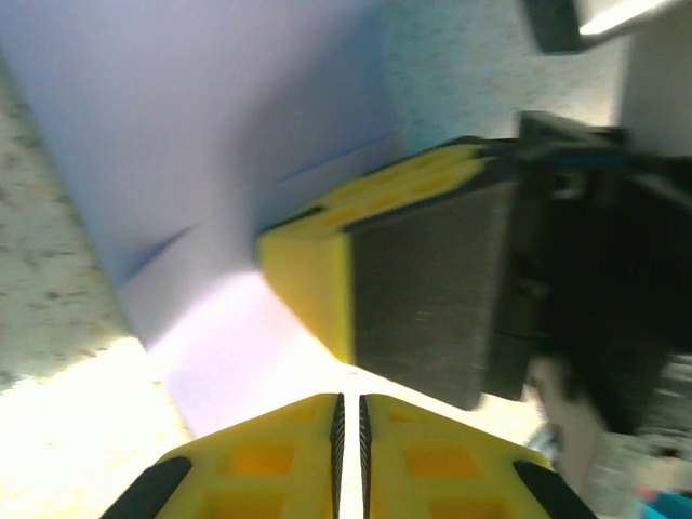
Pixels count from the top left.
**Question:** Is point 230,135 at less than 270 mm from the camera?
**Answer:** yes

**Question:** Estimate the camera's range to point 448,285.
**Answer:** Looks like 3.6 in.

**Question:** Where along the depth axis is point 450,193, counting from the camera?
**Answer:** 3.4 in from the camera.

